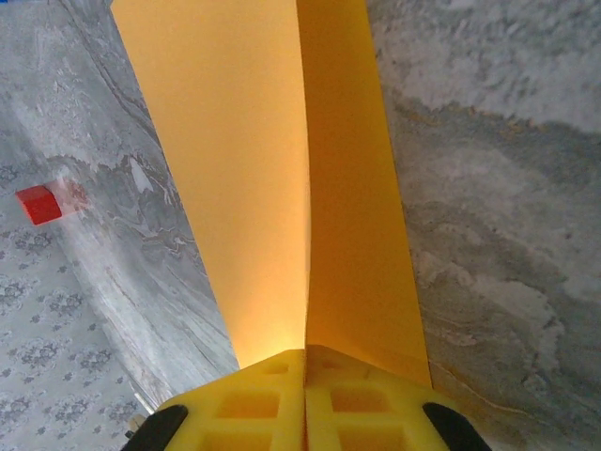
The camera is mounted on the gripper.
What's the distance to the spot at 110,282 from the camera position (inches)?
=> 14.8 inches.
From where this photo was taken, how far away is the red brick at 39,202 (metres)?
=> 0.414 metres.
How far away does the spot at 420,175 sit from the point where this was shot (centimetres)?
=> 6.6 centimetres.
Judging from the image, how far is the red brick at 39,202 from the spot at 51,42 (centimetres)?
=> 28.4 centimetres.
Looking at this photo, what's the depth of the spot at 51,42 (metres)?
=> 0.193 metres.
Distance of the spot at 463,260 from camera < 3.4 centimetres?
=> No.
